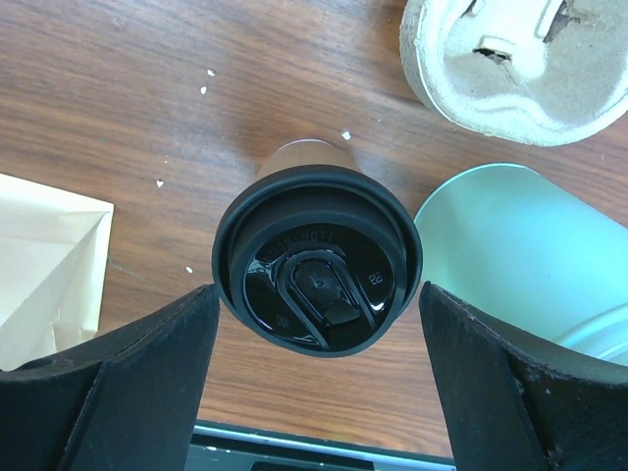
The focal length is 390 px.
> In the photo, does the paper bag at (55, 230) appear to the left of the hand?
Yes.
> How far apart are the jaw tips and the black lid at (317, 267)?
1.8 cm.
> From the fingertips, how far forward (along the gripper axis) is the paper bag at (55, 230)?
5.7 cm.
